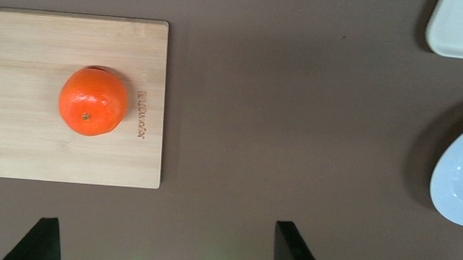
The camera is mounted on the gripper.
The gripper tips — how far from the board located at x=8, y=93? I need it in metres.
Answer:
I'd put it at 0.358 m.
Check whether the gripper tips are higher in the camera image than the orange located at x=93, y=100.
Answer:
No.
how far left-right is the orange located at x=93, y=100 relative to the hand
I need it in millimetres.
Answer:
92 mm left or so.
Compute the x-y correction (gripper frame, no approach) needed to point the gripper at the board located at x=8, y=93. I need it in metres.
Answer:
It's 0.213 m left and 0.049 m up.
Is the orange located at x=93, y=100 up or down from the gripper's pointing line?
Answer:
The gripper should go up.
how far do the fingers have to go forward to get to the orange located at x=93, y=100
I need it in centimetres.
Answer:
22.5 cm more.
